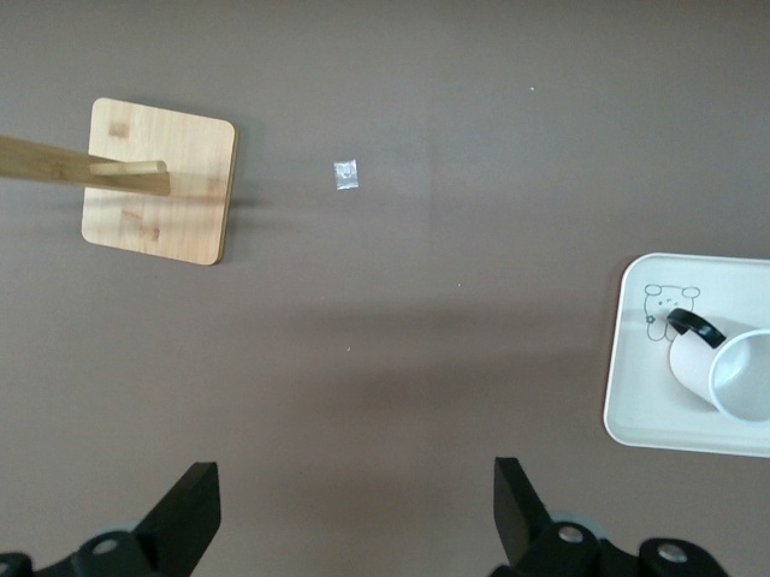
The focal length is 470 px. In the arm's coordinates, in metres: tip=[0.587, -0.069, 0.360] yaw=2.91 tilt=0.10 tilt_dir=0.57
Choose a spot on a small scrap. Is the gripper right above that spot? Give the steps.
Small scrap: pixel (347, 174)
Spot straight below the gripper: (402, 296)
Offset right in the image ≈ -0.058 m
Offset up in the image ≈ 0.136 m
Image right, in the arm's axes = (cos(yaw), sin(yaw)) = (cos(2.91), sin(2.91)) = (-0.973, 0.230)
Image up, in the arm's axes = (-sin(yaw), cos(yaw)) = (-0.230, -0.973)
Move = offset right × image right + offset up × image up = -0.058 × (-0.973, 0.230) + 0.136 × (-0.230, -0.973) = (0.025, -0.146) m
Target = tip + move = (0.587, -0.069) + (0.025, -0.146) = (0.612, -0.215) m
Length of the move = √(0.025² + (-0.146)²) = 0.148 m
Lined up (within 0.02 m)? 0.148 ≥ 0.02, so no
